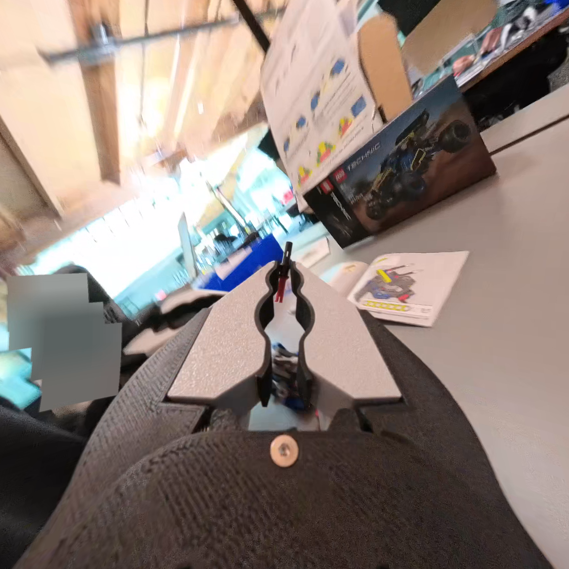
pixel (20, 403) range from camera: 3394 mm
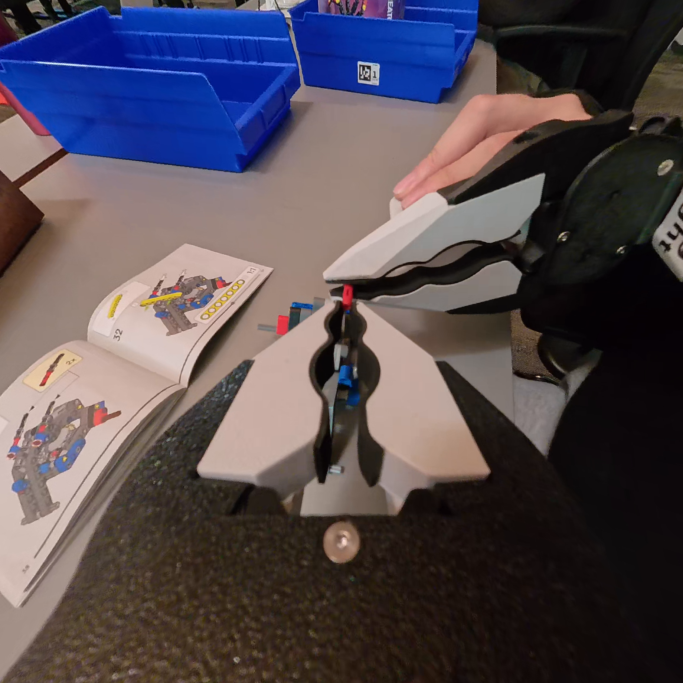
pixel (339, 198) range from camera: 342 mm
